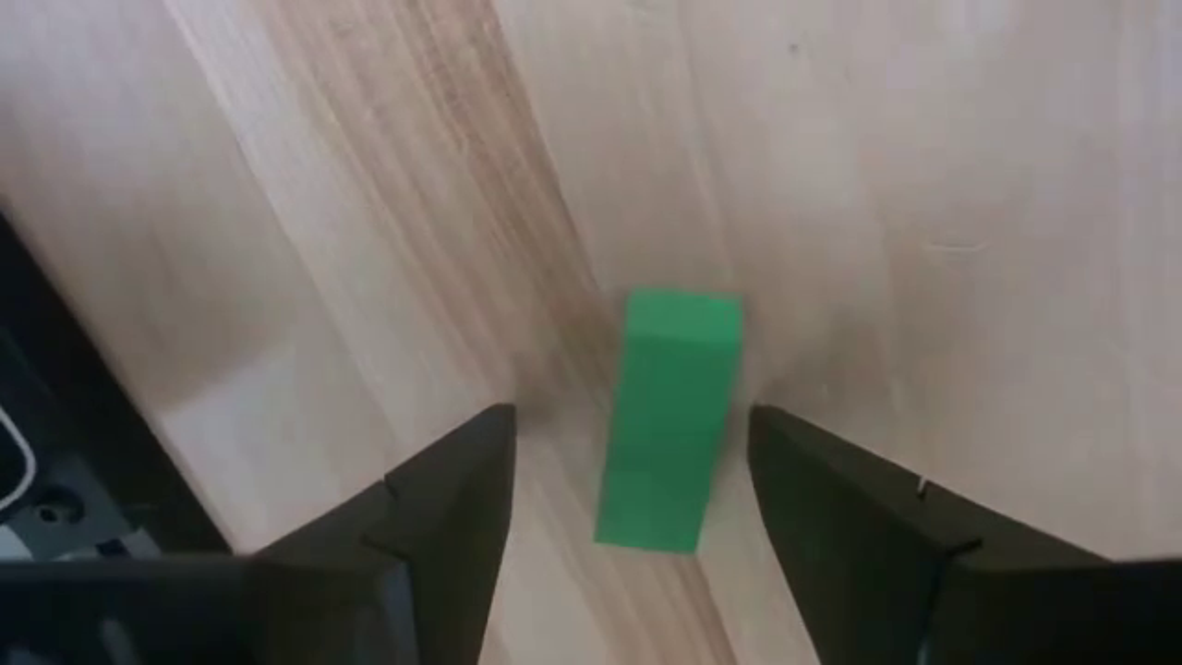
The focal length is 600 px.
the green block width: 1.6 cm
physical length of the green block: 4.2 cm
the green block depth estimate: 8.8 cm
